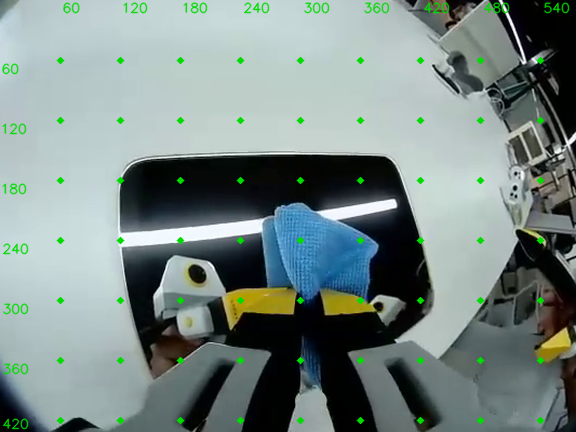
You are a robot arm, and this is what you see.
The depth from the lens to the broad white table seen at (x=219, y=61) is 0.168 m.
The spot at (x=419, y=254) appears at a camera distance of 0.192 m.
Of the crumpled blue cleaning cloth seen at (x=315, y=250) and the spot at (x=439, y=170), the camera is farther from the spot at (x=439, y=170).
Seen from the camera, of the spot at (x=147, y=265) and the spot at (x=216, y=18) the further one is the spot at (x=216, y=18).
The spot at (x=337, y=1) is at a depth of 0.331 m.
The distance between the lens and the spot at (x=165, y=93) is 0.142 m.
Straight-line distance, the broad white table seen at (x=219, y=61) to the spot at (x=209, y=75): 0.023 m.
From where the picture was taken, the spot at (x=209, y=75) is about 0.160 m away.
